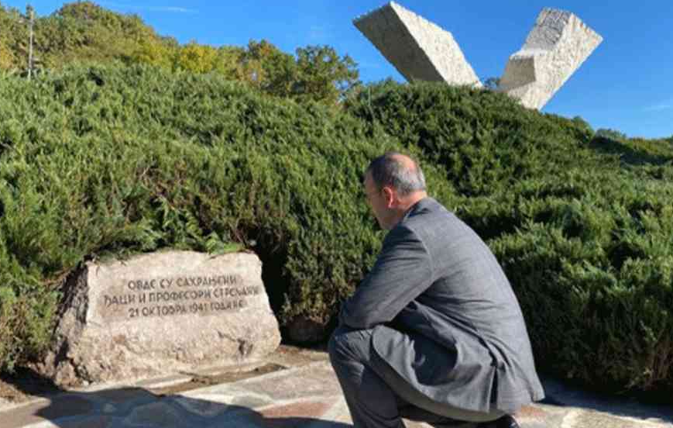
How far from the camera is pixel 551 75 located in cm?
1458

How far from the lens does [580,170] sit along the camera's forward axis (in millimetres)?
7271

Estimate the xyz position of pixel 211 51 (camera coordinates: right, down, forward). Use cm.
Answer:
(-801, -1036, 3788)

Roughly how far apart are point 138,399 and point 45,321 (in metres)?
0.79

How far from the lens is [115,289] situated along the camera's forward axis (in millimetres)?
3881

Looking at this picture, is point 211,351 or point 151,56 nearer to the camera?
point 211,351

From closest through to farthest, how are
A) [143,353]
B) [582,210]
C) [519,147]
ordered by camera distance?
[143,353] < [582,210] < [519,147]

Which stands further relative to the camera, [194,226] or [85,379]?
[194,226]

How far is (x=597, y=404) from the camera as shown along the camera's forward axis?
367 cm

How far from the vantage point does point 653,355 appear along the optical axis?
11.5 feet

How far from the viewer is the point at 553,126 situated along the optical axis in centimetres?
891

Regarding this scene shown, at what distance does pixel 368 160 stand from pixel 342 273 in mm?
1384

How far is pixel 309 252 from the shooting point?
15.6ft

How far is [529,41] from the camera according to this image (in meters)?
14.7

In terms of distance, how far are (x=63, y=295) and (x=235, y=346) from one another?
1.21m

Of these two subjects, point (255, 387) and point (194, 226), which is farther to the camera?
point (194, 226)

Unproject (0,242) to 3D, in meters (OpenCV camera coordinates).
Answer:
(-2.03, 0.17, 3.57)

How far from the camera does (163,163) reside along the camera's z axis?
451cm

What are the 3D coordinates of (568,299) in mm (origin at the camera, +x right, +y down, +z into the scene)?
(1520, 560, 3821)

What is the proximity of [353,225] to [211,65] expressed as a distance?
3153 cm

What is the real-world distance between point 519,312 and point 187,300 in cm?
248

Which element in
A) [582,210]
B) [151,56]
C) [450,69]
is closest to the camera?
[582,210]

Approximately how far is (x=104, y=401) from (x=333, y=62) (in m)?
19.0
